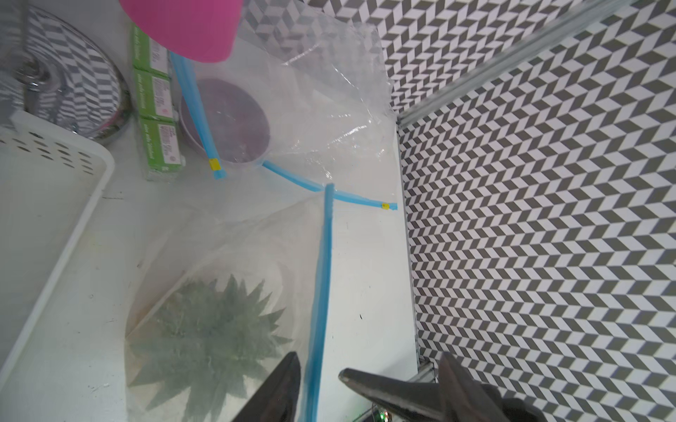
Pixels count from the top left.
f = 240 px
Compute the depth of the green box @ (x=153, y=88) in camera coordinates. Measure in centimeters. Roughly is fine.
27cm.
For alignment with the green box @ (x=153, y=88), is a left correction of the hand required?
Yes.
Where does the green box @ (x=153, y=88) lie vertically with respect to the gripper's line of approach, according to the wrist camera? Measure in centimeters. Roughly is fine.
Up: 9cm.
